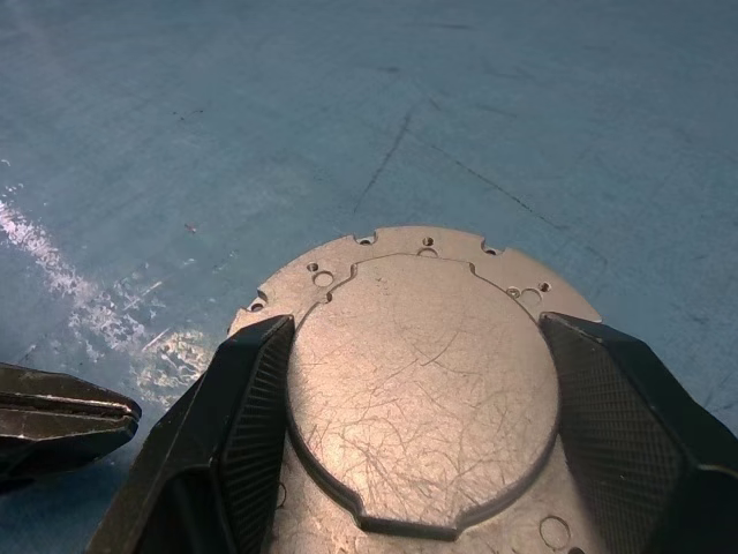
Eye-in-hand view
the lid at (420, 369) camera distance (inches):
4
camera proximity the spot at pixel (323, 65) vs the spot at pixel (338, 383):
spot at pixel (338, 383)
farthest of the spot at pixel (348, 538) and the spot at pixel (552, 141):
spot at pixel (552, 141)
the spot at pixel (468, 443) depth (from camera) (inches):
3
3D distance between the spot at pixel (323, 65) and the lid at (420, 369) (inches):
9
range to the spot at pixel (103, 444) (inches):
4
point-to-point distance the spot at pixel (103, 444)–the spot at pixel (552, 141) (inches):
8
